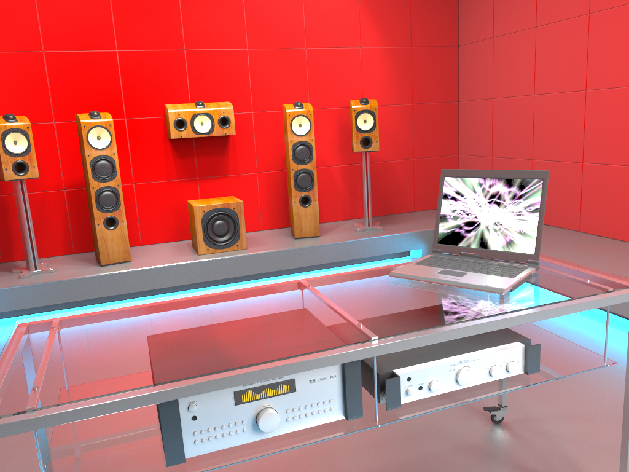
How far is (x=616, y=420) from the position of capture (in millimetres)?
2026

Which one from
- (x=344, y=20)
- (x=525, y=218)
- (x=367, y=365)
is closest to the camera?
(x=367, y=365)

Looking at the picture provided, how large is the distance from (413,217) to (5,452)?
364 centimetres

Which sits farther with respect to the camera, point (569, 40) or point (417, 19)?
point (417, 19)

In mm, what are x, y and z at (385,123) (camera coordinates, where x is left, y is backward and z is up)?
(-642, -4929, 1020)

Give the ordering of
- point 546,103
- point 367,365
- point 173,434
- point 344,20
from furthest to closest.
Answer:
point 344,20, point 546,103, point 367,365, point 173,434

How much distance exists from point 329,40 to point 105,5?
5.81ft

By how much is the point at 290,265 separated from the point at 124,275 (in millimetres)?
1151

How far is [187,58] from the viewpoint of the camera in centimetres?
425

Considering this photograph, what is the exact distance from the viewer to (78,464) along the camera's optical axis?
114cm

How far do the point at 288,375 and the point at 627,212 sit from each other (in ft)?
10.8

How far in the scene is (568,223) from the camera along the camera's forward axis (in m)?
4.07

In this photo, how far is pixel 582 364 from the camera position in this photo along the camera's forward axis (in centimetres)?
145

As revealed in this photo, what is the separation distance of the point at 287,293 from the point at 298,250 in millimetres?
2493

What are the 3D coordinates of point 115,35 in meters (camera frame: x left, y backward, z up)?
(1.48, -4.05, 1.49)

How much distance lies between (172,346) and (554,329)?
2.33 metres

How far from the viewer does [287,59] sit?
4.52 m

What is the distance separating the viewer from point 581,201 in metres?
3.93

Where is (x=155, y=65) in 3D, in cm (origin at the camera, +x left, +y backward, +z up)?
(122, -418, 131)

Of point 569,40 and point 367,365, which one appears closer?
point 367,365

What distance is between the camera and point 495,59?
4.60m

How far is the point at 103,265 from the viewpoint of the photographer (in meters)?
3.77

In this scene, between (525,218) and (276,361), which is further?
(525,218)
